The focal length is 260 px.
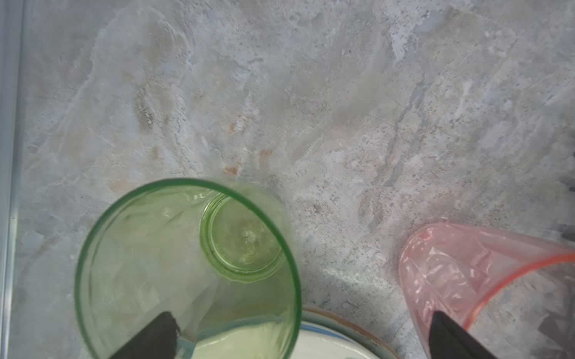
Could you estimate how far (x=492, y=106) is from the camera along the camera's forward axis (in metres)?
0.163

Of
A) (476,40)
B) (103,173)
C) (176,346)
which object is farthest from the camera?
(103,173)

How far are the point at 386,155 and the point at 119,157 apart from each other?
18.7cm

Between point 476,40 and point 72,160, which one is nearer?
point 476,40

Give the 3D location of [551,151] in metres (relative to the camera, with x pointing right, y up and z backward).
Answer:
(0.176, 0.018, -0.162)

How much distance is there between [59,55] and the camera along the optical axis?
190 millimetres

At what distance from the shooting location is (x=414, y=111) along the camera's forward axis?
169mm

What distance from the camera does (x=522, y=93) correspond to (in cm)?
16.1

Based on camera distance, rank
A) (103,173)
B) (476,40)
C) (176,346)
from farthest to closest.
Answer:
(103,173) → (476,40) → (176,346)

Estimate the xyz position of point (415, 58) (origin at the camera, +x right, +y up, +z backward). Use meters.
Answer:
(0.085, 0.075, -0.166)

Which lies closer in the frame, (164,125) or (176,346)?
(176,346)

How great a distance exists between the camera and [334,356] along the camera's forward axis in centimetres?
15.0

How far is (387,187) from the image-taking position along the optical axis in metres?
0.174

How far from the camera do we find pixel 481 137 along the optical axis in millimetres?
166

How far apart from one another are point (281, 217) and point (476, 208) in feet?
0.438

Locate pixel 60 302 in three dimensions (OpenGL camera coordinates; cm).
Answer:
(-17.0, -8.6, -20.5)

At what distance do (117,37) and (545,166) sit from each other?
0.988 ft

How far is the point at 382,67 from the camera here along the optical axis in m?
0.169

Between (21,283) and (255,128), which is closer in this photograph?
(255,128)

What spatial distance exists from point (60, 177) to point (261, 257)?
0.155 m

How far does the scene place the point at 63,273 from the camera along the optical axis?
20.3 cm

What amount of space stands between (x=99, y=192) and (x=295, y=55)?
166 mm

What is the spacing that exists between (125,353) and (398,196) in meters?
0.160
